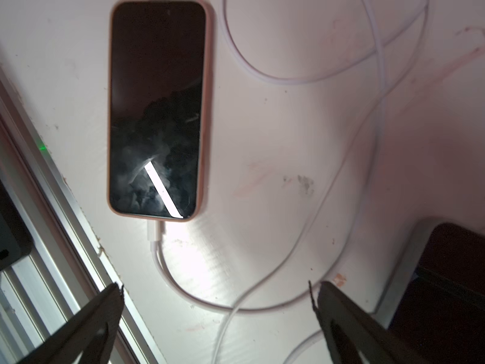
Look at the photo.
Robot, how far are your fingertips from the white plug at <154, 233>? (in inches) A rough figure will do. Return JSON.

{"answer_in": 3}

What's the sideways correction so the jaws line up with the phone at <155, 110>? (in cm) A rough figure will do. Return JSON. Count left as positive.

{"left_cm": 5}

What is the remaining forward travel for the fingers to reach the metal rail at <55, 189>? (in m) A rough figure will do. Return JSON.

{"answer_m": 0.09}

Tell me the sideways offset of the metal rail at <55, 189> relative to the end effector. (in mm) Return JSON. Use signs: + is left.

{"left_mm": 138}

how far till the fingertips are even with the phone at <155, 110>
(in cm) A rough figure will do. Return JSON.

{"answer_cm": 9}

